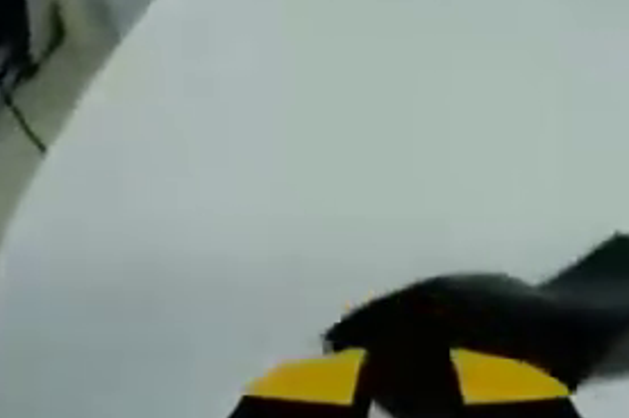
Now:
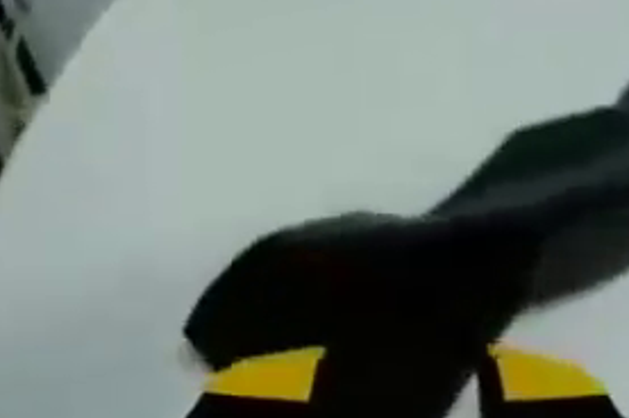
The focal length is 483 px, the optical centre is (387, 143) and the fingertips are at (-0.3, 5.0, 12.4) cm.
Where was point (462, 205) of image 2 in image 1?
[557, 285]
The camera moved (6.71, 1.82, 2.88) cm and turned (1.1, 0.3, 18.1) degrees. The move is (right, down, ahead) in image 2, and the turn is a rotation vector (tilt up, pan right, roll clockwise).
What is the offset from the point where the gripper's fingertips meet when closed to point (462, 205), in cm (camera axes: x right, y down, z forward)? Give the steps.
Match in image 1: (557, 285)
Lens distortion: too large to triangulate
Depth by eye ≈ 17.2 cm
Right of the camera = (x - centre x) × depth / focal length = (462 - 387) × 17.2 / 483 = 2.7 cm
Down from the camera = (y - centre y) × depth / focal length = (205 - 143) × 17.2 / 483 = 2.2 cm
From the fingertips = (right, down, depth) - fingertips = (2.7, 2.2, 17.2) - (-0.3, 5.0, 12.4) = (3.0, -2.8, 4.8) cm
Is that point where the fingertips would close? no
